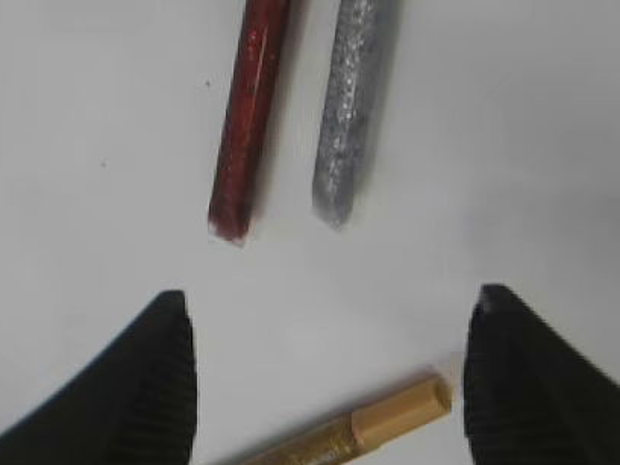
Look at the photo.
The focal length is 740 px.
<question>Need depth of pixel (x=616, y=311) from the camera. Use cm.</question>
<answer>It's roughly 22.5 centimetres from the lens.</answer>
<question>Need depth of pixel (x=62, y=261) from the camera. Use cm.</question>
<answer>It's roughly 28.9 centimetres from the lens.</answer>
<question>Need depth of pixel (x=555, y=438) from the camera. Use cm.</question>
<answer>It's roughly 8.2 centimetres from the lens.</answer>
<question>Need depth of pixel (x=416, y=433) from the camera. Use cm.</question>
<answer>It's roughly 26.8 centimetres from the lens.</answer>
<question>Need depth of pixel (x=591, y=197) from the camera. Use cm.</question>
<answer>It's roughly 21.3 centimetres from the lens.</answer>
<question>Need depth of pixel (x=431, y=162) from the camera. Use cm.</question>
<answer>It's roughly 22.4 centimetres from the lens.</answer>
